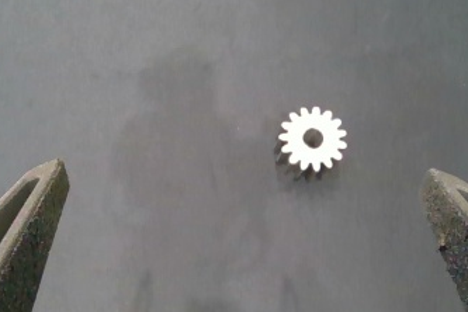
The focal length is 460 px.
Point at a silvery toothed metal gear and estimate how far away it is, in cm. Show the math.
Pixel: (311, 145)
Edge pixels: (288, 168), (332, 116)
Apparent size = sqrt((332 - 288)**2 + (168 - 116)**2) = 68 px
Real size ~ 5.1 cm
Distance from the camera = focal length * real size / apparent size = 460 * 5.1 / 68 = 34.5 cm
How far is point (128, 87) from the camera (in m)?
0.382
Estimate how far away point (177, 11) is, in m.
0.396
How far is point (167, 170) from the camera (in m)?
0.368
